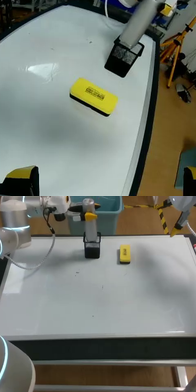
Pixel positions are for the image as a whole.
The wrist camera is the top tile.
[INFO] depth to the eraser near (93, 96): 29.2 cm
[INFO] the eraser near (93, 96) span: 11.5 cm
